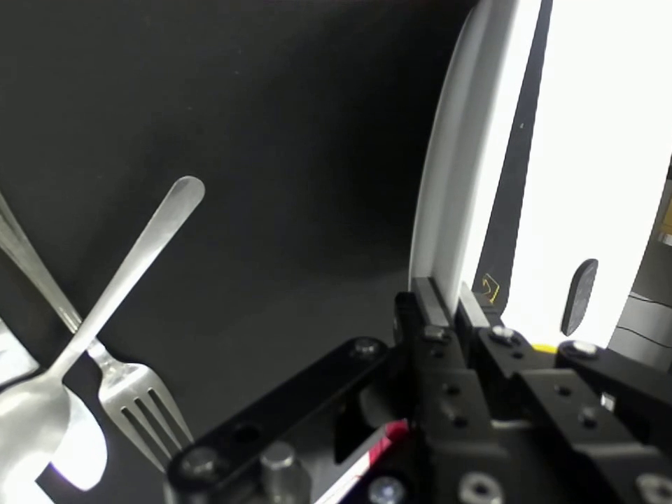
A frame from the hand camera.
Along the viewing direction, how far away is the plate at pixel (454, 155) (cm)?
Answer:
16.4 centimeters
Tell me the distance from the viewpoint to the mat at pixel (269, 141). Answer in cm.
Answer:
21.6 centimeters
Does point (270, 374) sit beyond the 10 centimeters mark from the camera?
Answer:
yes
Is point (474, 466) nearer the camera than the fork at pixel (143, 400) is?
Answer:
yes
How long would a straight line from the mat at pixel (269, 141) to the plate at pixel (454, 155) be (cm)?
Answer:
9.0 centimeters
